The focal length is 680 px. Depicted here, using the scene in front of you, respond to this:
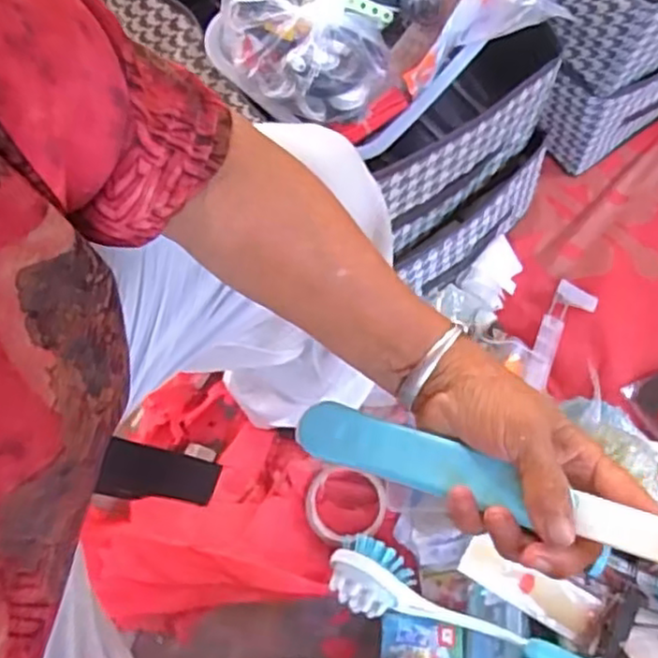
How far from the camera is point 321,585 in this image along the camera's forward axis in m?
0.738

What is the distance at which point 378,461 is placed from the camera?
0.358 meters

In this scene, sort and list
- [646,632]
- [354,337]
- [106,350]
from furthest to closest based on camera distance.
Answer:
[646,632], [354,337], [106,350]

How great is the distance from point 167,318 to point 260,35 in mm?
301

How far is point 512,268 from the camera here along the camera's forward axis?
846 millimetres

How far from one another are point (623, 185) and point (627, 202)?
0.025 meters

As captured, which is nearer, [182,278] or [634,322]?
[182,278]

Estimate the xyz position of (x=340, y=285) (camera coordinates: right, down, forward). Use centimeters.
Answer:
(0.7, -2.4, 36.2)

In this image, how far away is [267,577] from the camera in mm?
733

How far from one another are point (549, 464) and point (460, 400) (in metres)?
0.054

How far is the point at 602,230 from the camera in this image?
0.885 metres

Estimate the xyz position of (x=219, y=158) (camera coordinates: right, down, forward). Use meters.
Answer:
(-0.057, -0.092, 0.360)

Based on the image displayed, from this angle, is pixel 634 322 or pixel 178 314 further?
pixel 634 322

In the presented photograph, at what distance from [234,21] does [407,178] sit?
0.695ft

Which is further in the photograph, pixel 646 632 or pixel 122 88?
pixel 646 632

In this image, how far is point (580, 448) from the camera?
0.331 meters

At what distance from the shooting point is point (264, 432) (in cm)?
83.0

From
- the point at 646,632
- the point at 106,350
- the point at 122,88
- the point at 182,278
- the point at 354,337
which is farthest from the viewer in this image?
the point at 646,632

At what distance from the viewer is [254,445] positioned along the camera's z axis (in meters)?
0.825

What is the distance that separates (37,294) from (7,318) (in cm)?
1.7

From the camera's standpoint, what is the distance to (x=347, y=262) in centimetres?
36.5

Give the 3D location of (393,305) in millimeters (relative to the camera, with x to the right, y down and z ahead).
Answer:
(35, -13, 360)

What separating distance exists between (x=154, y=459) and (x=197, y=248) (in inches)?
6.23
